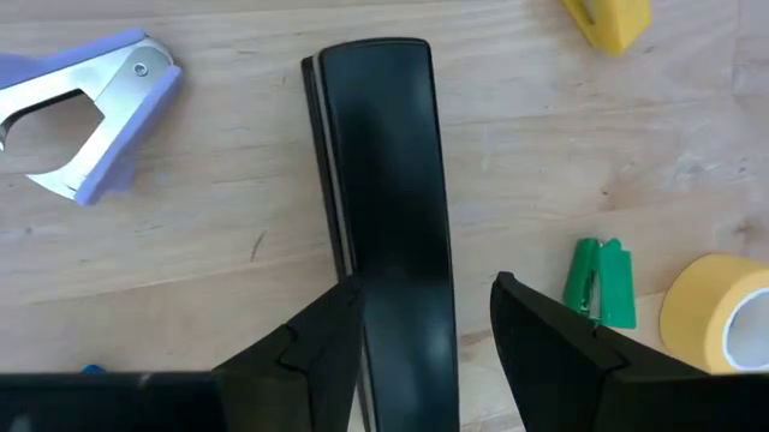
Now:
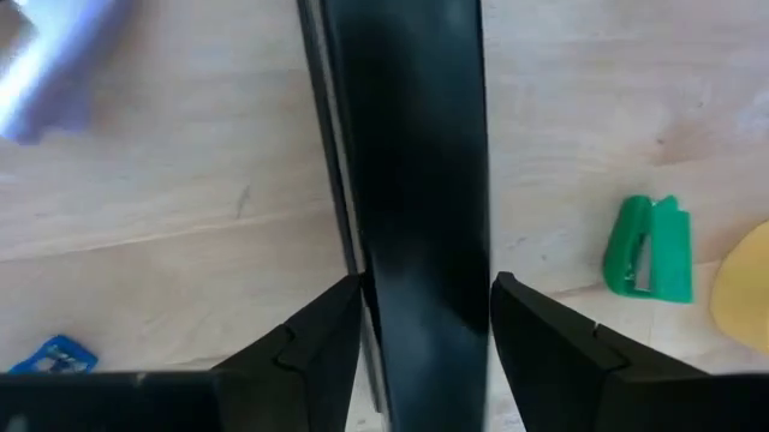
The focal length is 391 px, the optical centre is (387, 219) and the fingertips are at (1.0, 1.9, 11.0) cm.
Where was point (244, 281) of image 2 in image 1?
[254, 316]
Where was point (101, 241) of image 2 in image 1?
[133, 283]
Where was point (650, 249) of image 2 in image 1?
[599, 283]
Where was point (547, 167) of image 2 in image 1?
[513, 214]
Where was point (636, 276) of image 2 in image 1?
[590, 306]
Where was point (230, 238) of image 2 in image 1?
[244, 279]
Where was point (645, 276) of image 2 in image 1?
[597, 306]
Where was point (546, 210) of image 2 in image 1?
[513, 251]
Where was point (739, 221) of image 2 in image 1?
[676, 259]
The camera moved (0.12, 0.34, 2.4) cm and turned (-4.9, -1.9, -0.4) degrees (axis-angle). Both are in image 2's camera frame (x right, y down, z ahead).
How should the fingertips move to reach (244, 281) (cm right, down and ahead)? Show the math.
Match in image 1: (254, 316)
Lens distortion: small
With the camera's turn undone = (254, 316) rotated by (4.9, 1.9, 0.4) degrees = (270, 279)
Parallax in x = 270 − 244 = 26 px
Pixels from centre = 270 − 387 = -117 px
Depth = (focal length × move right − pixels from centre × move ahead) ÷ parallax = (391 × 0.12 − (-117) × 2.4) ÷ 26 = (46.92 − (-280.8)) ÷ 26 = 327.72 ÷ 26 = 12.6 cm
Right of the camera = (x − centre x) × depth ÷ focal length = (244 − 387) × 12.6 ÷ 391 = -4.6 cm
Down from the camera = (y − centre y) × depth ÷ focal length = (281 − 219) × 12.6 ÷ 391 = 2.0 cm
From the fingertips = (right, down, depth) − fingertips = (-4.6, 2.0, 12.6) − (1.0, 1.9, 11.0) = (-5.6, 0.1, 1.6) cm
Is that point where the fingertips would close? no
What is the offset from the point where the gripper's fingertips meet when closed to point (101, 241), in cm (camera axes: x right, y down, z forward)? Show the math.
Match in image 1: (133, 283)
Lens distortion: small
With the camera's turn undone = (133, 283) rotated by (4.9, 1.9, 0.4) degrees = (153, 246)
Parallax in x = 153 − 101 = 52 px
Pixels from centre = 153 − 387 = -234 px
Depth = (focal length × move right − pixels from centre × move ahead) ÷ parallax = (391 × 0.12 − (-234) × 2.4) ÷ 52 = (46.92 − (-561.6)) ÷ 52 = 608.52 ÷ 52 = 11.7 cm
Right of the camera = (x − centre x) × depth ÷ focal length = (101 − 387) × 11.7 ÷ 391 = -8.6 cm
Down from the camera = (y − centre y) × depth ÷ focal length = (241 − 219) × 11.7 ÷ 391 = 0.7 cm
From the fingertips = (right, down, depth) − fingertips = (-8.6, 0.7, 11.7) − (1.0, 1.9, 11.0) = (-9.6, -1.2, 0.7) cm
Is that point where the fingertips would close? no
